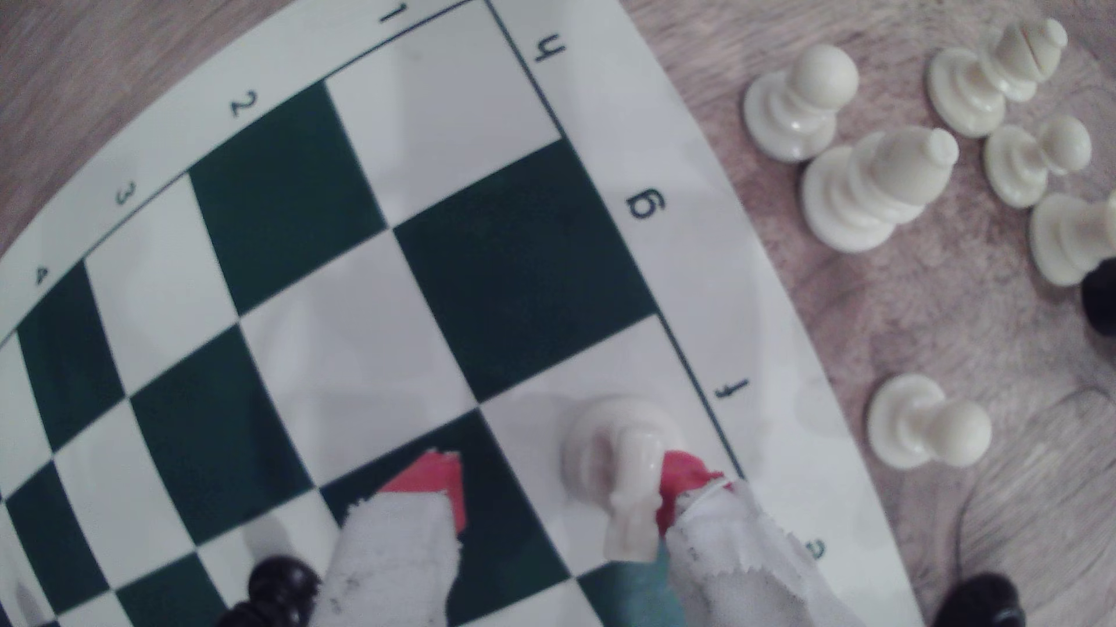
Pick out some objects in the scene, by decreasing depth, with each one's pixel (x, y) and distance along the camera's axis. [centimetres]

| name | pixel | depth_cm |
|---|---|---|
| green and white chessboard | [358, 240] | 12.8 |
| white chess pawn | [1018, 164] | 12.1 |
| white chess pawn | [969, 90] | 12.1 |
| white chess pawn | [790, 114] | 12.0 |
| white chess pawn | [911, 422] | 11.9 |
| white chess pawn | [854, 198] | 11.8 |
| white chess pawn | [1070, 236] | 11.7 |

